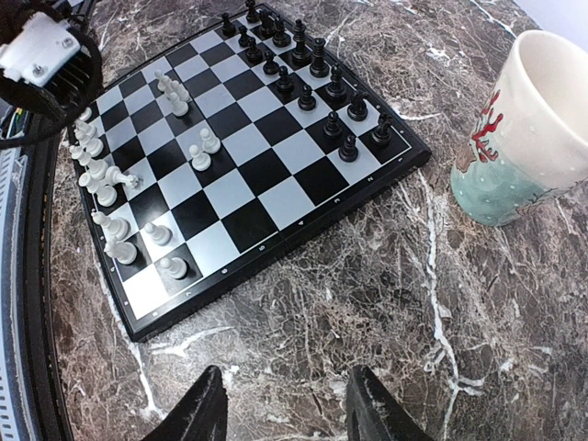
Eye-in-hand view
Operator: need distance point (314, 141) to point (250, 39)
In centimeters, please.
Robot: 13.0 cm.
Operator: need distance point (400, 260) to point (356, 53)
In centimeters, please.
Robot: 22.5 cm.
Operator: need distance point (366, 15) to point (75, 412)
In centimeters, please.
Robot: 53.4 cm.
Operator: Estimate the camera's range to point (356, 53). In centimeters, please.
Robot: 30.4 cm.
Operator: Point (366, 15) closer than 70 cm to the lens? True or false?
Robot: True.
